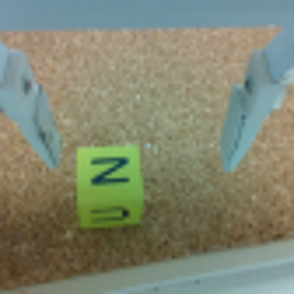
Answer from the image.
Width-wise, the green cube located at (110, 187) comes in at 3 centimetres.
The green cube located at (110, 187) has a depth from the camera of 20 centimetres.
